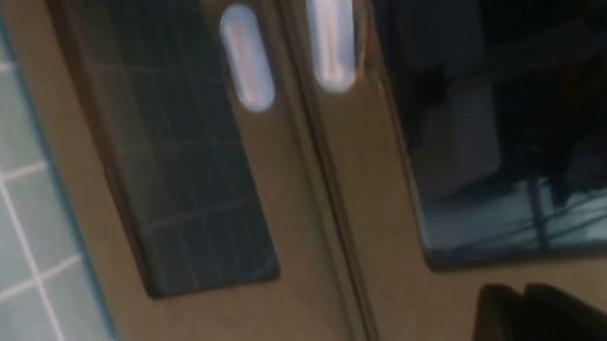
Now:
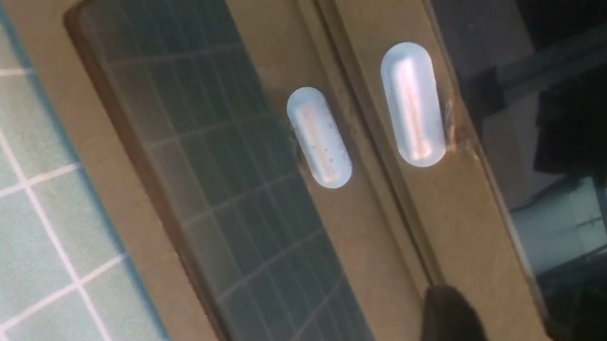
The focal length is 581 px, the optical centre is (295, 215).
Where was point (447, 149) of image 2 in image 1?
[356, 76]
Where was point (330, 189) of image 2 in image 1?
[253, 113]
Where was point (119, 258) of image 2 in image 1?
[44, 164]
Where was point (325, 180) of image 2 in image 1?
[248, 99]
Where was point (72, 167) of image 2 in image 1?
[9, 68]
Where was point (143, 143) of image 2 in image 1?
[80, 49]
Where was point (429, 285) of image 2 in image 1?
[332, 211]
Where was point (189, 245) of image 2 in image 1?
[115, 158]
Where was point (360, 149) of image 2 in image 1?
[282, 72]
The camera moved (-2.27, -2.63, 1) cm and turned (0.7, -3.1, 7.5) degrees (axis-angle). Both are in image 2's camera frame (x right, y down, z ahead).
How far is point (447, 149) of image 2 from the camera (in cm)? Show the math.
Same point in image 1: (356, 76)
Lens distortion: small
With the camera's turn undone = (356, 76) rotated by (-0.7, 3.1, -7.5) degrees = (369, 74)
Shift in x = 369 - 447 = -78 px
Pixels from centre = 369 - 295 = 74 px
Depth = (focal length · move right - pixels from centre · move ahead) / shift = (581 · (-2.27) - 74 · 1) / (-78) = (-1318.87 - 74) / (-78) = -1392.87 / (-78) = 17.9 cm
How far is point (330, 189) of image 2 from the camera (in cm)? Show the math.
Same point in image 1: (253, 113)
Lens distortion: small
With the camera's turn undone = (253, 113) rotated by (-0.7, 3.1, -7.5) degrees = (272, 125)
Shift in y = 125 - 189 = -64 px
Pixels from centre = 125 - 215 = -90 px
Depth = (focal length · move down - pixels from centre · move ahead) / shift = (581 · (-2.63) - (-90) · 1) / (-64) = (-1528.03 - (-90)) / (-64) = -1438.03 / (-64) = 22.5 cm
